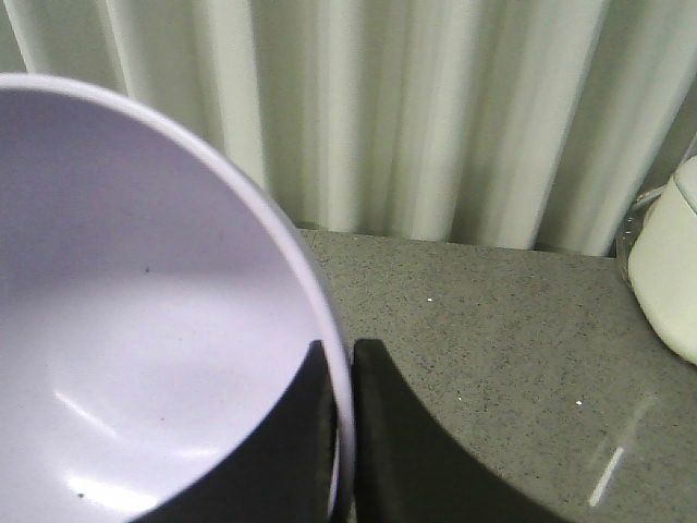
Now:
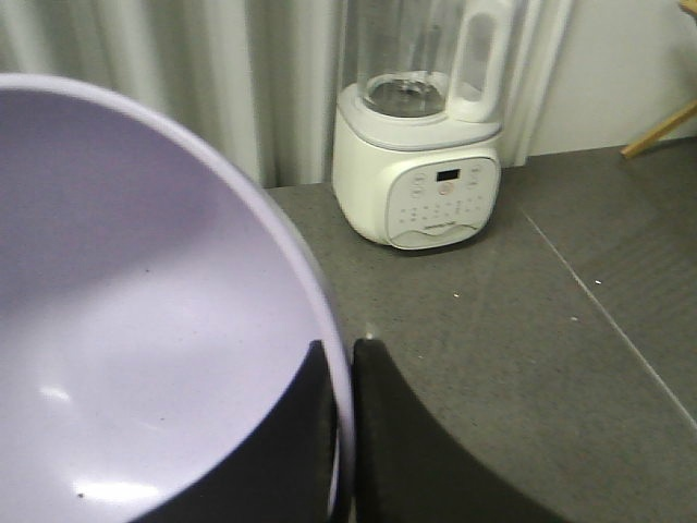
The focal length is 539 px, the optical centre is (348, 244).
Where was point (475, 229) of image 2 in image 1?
out of view
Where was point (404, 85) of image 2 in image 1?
out of view
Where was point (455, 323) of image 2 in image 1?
out of view
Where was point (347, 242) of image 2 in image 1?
[643, 347]
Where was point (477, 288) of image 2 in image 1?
out of view
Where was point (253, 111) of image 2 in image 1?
[560, 167]
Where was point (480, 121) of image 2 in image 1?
out of view
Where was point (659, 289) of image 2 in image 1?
out of view
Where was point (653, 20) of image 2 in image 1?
out of view
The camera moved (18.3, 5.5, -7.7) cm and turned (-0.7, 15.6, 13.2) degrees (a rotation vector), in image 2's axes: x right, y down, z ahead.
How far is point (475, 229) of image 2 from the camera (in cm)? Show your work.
Same point in image 1: out of view, so can't triangulate
Estimated depth: about 73.9 cm
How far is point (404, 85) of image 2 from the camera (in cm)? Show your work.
Same point in image 1: out of view, so can't triangulate
Estimated depth: about 71.5 cm
